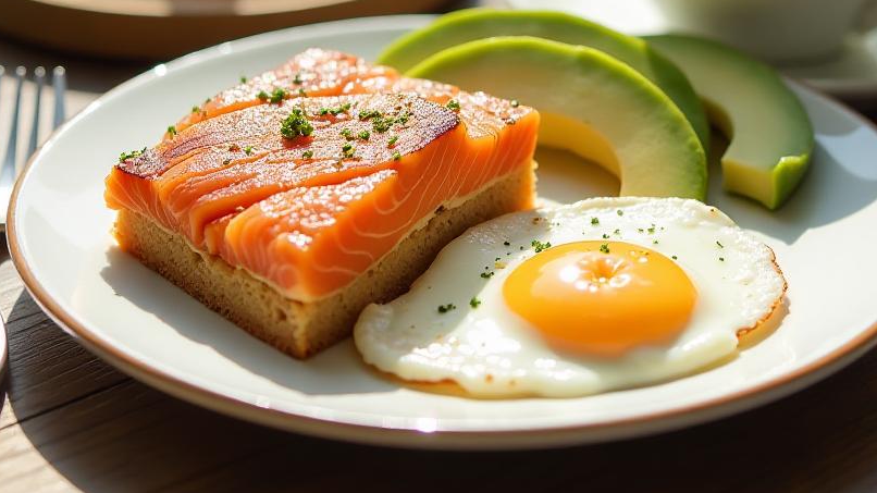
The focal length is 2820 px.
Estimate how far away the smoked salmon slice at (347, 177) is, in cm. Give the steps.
Opposite edges: (106, 198), (536, 114)
Physical size: about 10.3 cm
Size in pixels = sqrt((536 - 106)^2 + (198 - 114)^2) = 438 px
Depth = focal length * physical size / size in pixels = 2820 * 10.3 / 438 = 66.3 cm
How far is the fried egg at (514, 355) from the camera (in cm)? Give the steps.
Opposite edges: (353, 337), (783, 271)
Physical size: about 9.8 cm
Size in pixels = sqrt((783 - 353)^2 + (337 - 271)^2) = 435 px
Depth = focal length * physical size / size in pixels = 2820 * 9.8 / 435 = 63.5 cm
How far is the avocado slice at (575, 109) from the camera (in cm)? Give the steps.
Opposite edges: (442, 50), (705, 199)
Physical size: about 7.8 cm
Size in pixels = sqrt((705 - 442)^2 + (199 - 50)^2) = 302 px
Depth = focal length * physical size / size in pixels = 2820 * 7.8 / 302 = 72.8 cm
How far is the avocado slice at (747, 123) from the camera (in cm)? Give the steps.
Opposite edges: (680, 34), (776, 209)
Physical size: about 5.2 cm
Size in pixels = sqrt((776 - 680)^2 + (209 - 34)^2) = 200 px
Depth = focal length * physical size / size in pixels = 2820 * 5.2 / 200 = 73.3 cm
